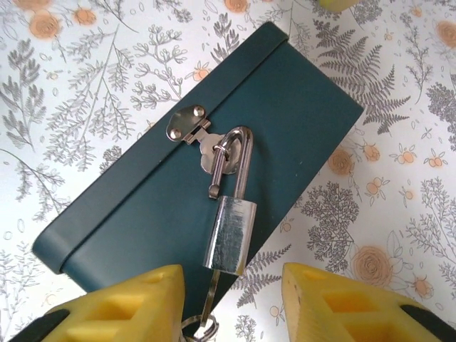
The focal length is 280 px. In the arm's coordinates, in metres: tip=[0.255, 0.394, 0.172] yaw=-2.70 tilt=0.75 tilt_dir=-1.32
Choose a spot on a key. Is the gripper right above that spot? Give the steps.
Key: pixel (209, 301)
Spot straight below the gripper: (228, 274)
Gap right in the picture ≈ -0.005 m
Gap up in the picture ≈ -0.011 m
Picture right, in the arm's axes = (cos(yaw), sin(yaw)) = (cos(-2.70), sin(-2.70)) = (-0.904, -0.427)
Picture up, in the arm's axes = (-sin(yaw), cos(yaw)) = (0.427, -0.904)
Move = gap right · picture right + gap up · picture up = -0.005 · (-0.904, -0.427) + (-0.011) · (0.427, -0.904) = (0.000, 0.012) m
New position = tip + move = (0.255, 0.394) + (0.000, 0.012) = (0.255, 0.406) m
Length of the move = √(0.000² + 0.012²) = 0.012 m
Lined up (within 0.02 m)? 0.012 < 0.02, so yes
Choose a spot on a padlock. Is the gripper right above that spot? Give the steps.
Padlock: pixel (229, 231)
Spot straight below the gripper: (228, 274)
Gap right in the picture ≈ 0.001 m
Gap up in the picture ≈ 0.016 m
Picture right, in the arm's axes = (cos(yaw), sin(yaw)) = (cos(-2.70), sin(-2.70)) = (-0.904, -0.427)
Picture up, in the arm's axes = (-sin(yaw), cos(yaw)) = (0.427, -0.904)
Move = gap right · picture right + gap up · picture up = 0.001 · (-0.904, -0.427) + 0.016 · (0.427, -0.904) = (0.006, -0.015) m
New position = tip + move = (0.255, 0.394) + (0.006, -0.015) = (0.261, 0.379) m
Length of the move = √(0.006² + (-0.015)²) = 0.016 m
Lined up (within 0.02 m)? 0.016 < 0.02, so yes
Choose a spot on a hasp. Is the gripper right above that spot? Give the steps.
Hasp: pixel (187, 122)
Spot straight below the gripper: (228, 274)
Gap right in the picture ≈ -0.017 m
Gap up in the picture ≈ 0.068 m
Picture right, in the arm's axes = (cos(yaw), sin(yaw)) = (cos(-2.70), sin(-2.70)) = (-0.904, -0.427)
Picture up, in the arm's axes = (-sin(yaw), cos(yaw)) = (0.427, -0.904)
Move = gap right · picture right + gap up · picture up = -0.017 · (-0.904, -0.427) + 0.068 · (0.427, -0.904) = (0.044, -0.054) m
New position = tip + move = (0.255, 0.394) + (0.044, -0.054) = (0.299, 0.340) m
Length of the move = √(0.044² + (-0.054)²) = 0.070 m
Lined up (within 0.02 m)? 0.070 ≥ 0.02, so no
